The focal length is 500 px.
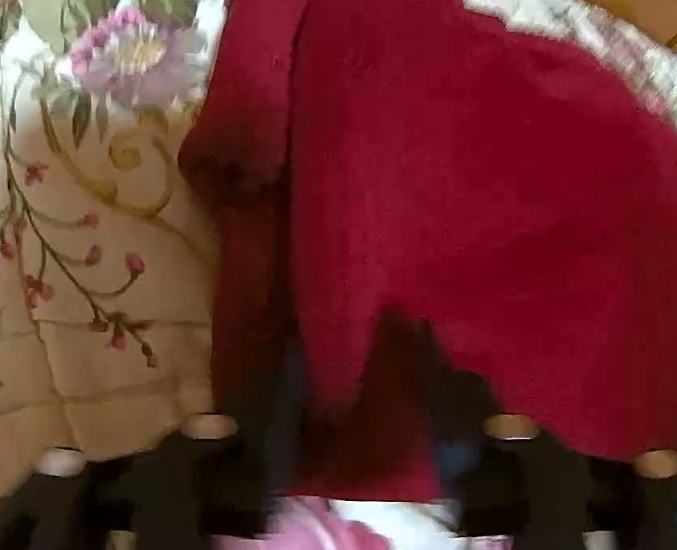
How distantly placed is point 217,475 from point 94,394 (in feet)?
0.212

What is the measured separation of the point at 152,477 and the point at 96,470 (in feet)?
0.042

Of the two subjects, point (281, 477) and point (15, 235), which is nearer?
point (281, 477)

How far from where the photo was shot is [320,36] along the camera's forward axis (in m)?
0.167

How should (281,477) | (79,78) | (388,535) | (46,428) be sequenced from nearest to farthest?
1. (281,477)
2. (46,428)
3. (388,535)
4. (79,78)

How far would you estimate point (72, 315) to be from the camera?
0.412 feet

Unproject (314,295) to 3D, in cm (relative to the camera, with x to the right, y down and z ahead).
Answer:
(-0.6, 0.5, 12.6)

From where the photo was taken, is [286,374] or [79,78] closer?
[286,374]

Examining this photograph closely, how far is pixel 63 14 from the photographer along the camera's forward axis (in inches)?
6.40

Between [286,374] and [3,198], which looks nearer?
[286,374]

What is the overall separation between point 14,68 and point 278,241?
12.2cm

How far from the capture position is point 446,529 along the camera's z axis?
0.144m

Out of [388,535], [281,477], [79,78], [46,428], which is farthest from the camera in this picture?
[79,78]

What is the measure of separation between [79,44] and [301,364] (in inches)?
6.16

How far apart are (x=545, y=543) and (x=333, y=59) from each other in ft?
0.520

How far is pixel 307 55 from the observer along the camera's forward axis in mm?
162

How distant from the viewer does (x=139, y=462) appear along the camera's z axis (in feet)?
0.240

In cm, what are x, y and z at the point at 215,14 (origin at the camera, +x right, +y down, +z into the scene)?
(-6.0, -12.0, 20.3)

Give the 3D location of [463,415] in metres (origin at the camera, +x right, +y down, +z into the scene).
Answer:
(0.022, 0.025, 0.084)

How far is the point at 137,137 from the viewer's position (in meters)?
0.160

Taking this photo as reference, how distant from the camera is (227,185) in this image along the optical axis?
14.9 centimetres

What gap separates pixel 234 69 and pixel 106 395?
0.110 meters

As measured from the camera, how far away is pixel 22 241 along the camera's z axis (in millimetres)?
126
